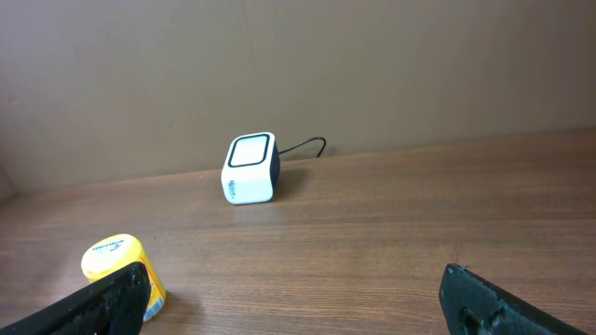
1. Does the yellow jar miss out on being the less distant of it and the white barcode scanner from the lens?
no
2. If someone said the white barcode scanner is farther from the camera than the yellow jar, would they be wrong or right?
right
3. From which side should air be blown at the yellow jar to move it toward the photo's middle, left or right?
left
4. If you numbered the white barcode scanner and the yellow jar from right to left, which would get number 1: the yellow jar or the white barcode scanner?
the white barcode scanner
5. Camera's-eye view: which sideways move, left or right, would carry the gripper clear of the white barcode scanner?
right
